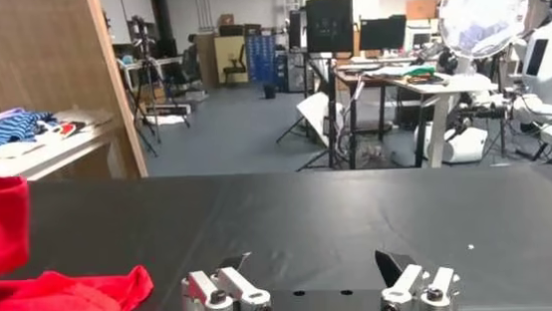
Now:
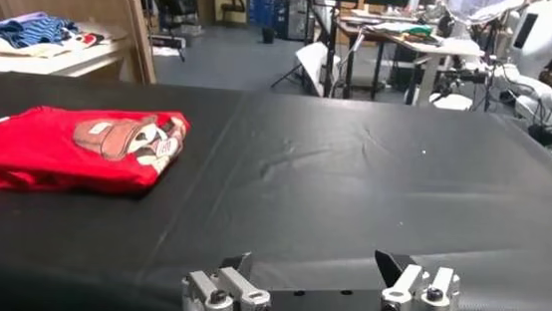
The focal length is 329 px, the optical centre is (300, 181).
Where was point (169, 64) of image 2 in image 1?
[176, 131]
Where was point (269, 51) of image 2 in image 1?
[271, 106]
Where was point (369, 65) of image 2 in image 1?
[372, 108]
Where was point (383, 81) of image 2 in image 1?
[389, 122]
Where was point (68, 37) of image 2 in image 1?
[44, 130]
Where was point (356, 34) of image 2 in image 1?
[355, 82]
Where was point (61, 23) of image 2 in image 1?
[36, 117]
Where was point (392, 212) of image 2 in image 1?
out of view
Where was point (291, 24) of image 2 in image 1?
[291, 78]
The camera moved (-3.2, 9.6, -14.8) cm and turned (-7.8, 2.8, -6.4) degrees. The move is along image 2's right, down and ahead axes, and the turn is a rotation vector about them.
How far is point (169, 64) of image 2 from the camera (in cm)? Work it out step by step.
Match in image 1: (176, 131)
Lens distortion: small
With the camera's turn undone = (176, 131) rotated by (7.8, -2.8, 6.4) degrees = (162, 67)
Shift in x = 162 - 169 = -7 px, too small to triangulate
Estimated depth ≈ 401.2 cm
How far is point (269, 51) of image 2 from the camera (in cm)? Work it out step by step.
Match in image 1: (271, 106)
Lens distortion: small
With the camera's turn undone = (271, 106) rotated by (7.8, -2.8, 6.4) degrees = (265, 53)
Shift in x = 265 - 269 = -4 px, too small to triangulate
Estimated depth ≈ 502.5 cm
